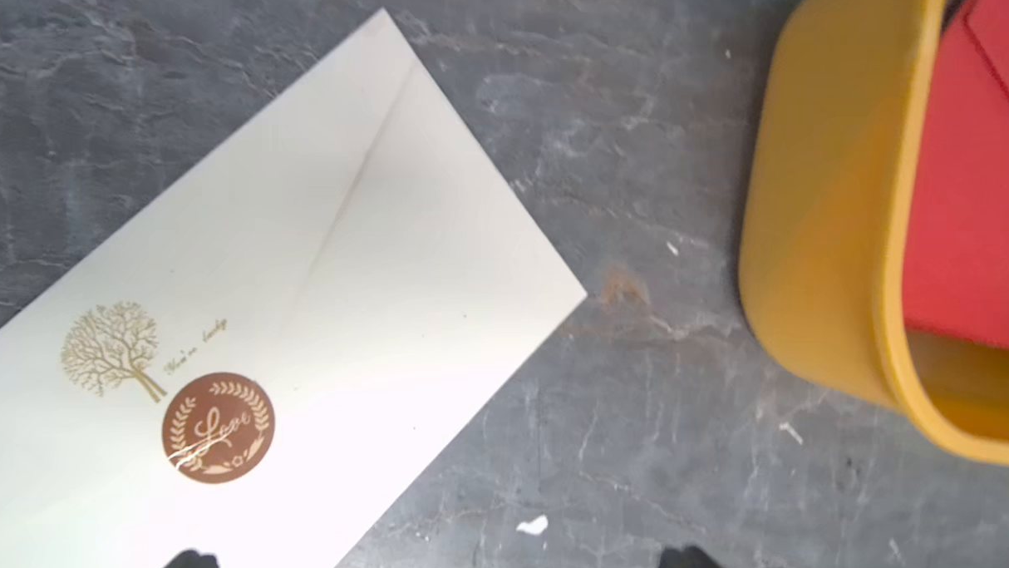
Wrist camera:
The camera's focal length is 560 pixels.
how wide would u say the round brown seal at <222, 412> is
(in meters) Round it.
~0.03 m.
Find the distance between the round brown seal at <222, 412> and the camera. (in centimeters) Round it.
~16 cm.
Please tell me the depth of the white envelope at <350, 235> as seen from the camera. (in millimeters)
~170 mm.
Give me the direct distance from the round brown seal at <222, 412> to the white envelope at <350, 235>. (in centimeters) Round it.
~6 cm.
